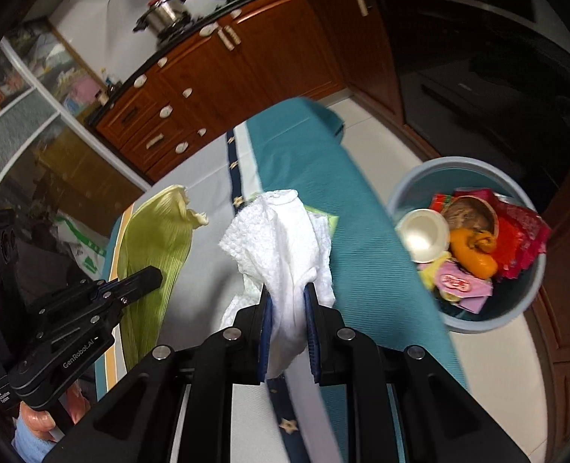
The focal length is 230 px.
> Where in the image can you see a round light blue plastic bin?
(410, 185)
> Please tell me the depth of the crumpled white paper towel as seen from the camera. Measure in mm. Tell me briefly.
114 mm or so.
